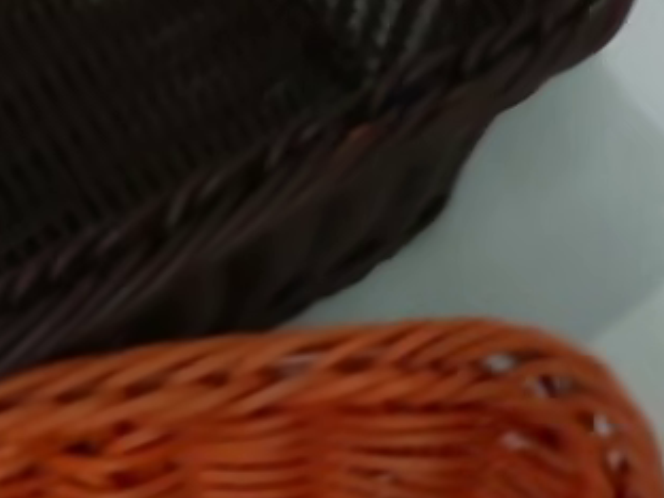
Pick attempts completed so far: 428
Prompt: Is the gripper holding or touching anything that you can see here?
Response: No, the gripper isn't visible and nothing can be seen being held or touched.

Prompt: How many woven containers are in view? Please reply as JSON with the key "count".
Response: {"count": 2}

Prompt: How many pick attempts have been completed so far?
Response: So far, 428 pick attempts have been completed.

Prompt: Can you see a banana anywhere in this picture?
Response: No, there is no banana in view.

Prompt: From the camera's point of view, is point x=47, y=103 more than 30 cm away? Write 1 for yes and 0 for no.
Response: 1

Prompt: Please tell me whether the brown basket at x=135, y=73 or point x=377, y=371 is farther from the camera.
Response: the brown basket at x=135, y=73

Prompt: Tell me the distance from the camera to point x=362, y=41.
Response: 38.9 cm

